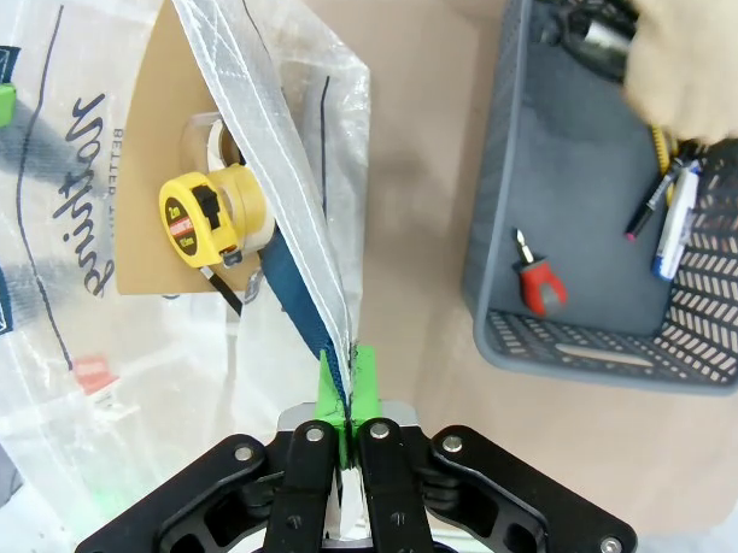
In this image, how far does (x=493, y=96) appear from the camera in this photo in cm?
33.2

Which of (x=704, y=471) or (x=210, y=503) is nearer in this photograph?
(x=210, y=503)

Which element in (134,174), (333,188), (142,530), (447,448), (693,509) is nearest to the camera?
(142,530)

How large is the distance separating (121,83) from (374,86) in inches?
8.07

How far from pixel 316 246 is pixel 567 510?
9.5cm

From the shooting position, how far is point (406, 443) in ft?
0.348

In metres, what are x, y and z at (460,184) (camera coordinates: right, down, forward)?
(0.076, -0.076, 0.355)

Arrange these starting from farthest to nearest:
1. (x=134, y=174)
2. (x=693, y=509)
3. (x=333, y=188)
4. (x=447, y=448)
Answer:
(x=693, y=509), (x=333, y=188), (x=134, y=174), (x=447, y=448)

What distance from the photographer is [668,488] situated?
0.396m

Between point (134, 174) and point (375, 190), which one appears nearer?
point (134, 174)

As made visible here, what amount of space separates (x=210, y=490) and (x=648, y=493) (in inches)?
20.60

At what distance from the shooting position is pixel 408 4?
333 mm

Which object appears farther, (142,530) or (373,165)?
(373,165)

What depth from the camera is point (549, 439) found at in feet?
1.270

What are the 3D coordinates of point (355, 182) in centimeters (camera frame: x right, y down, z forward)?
(-1.1, -7.5, 34.2)

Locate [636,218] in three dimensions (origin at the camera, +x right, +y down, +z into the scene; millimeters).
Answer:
(244, -53, 348)

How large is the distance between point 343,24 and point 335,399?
332 mm

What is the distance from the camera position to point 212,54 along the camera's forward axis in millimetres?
110

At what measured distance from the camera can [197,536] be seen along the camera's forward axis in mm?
81

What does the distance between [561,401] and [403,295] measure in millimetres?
186

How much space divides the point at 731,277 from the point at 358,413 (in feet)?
1.203

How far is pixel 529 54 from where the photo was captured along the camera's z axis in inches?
13.15

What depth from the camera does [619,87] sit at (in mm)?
334
